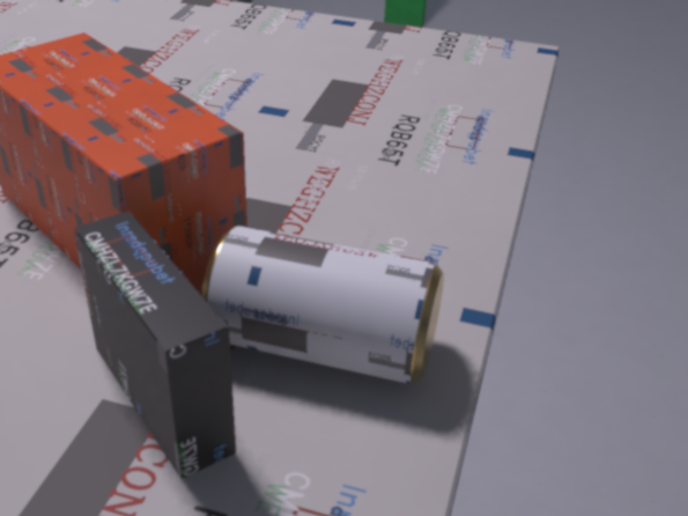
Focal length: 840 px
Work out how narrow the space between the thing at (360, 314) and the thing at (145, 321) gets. 0.018 m
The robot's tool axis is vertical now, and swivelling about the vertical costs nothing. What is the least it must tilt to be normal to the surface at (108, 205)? 90°
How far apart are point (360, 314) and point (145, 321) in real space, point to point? 0.113 m
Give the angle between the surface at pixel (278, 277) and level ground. 34°
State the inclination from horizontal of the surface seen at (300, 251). 1°
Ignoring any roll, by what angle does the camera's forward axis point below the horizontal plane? 37°
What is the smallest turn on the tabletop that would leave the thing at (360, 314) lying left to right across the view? 15°
